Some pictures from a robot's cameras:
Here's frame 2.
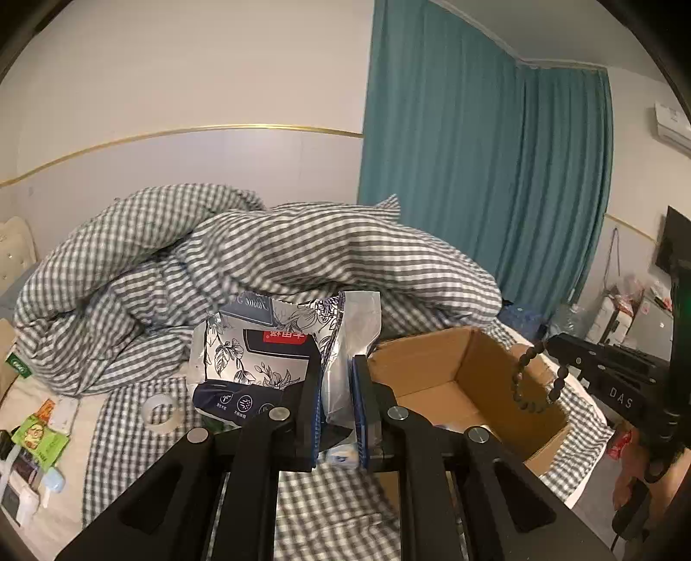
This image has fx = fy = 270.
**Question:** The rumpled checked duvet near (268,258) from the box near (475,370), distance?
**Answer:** 46.5 centimetres

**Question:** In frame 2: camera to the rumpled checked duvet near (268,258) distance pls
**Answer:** 47.9 centimetres

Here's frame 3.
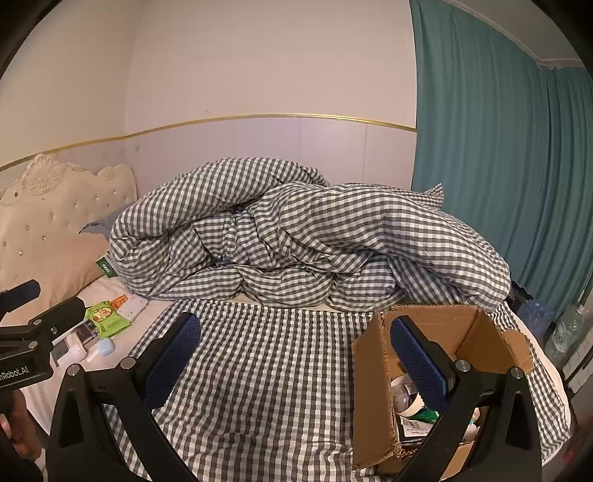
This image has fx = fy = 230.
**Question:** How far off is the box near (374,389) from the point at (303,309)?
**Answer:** 35.2 centimetres

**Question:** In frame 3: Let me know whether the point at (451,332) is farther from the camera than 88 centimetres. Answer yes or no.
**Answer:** No

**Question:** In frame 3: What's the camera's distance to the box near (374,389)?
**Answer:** 27.0 centimetres

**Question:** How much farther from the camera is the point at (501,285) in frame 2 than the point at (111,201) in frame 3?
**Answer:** 113.7 centimetres

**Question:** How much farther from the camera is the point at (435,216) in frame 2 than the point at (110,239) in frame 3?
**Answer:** 134.8 centimetres

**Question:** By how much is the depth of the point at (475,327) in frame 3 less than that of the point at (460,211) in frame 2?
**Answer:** 148.8 centimetres

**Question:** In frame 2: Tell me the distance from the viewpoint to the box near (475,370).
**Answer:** 47.5 centimetres

